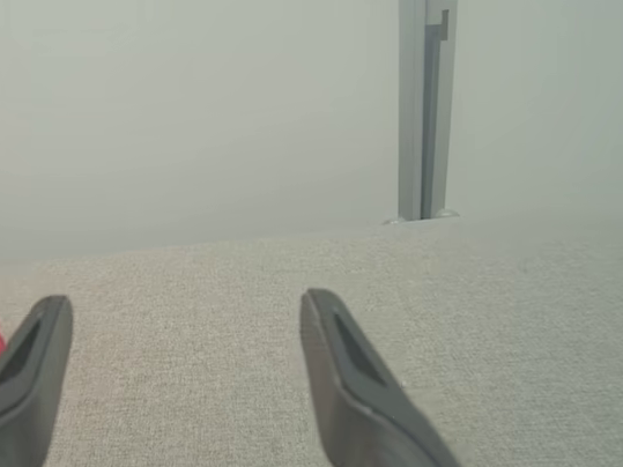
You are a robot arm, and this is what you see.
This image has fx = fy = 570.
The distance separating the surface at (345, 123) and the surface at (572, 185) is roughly three hundred twelve millimetres.
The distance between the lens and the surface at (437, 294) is three hundred ninety-two millimetres.
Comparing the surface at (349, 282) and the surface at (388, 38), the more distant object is the surface at (388, 38).
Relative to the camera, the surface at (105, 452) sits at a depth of two hundred sixty millimetres.
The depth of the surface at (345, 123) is seven hundred sixty-four millimetres.
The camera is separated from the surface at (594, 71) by seven hundred seventy-six millimetres.
